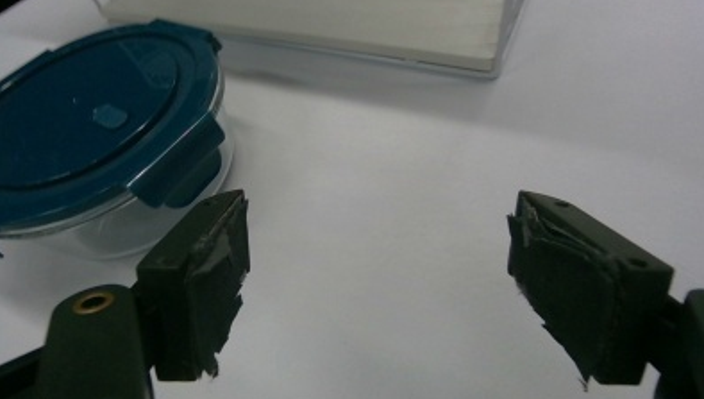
[request] Which one is closer to the lens, the point at <678, 33> or the container seen at <83, 120>, in this image?
[reply] The container seen at <83, 120>
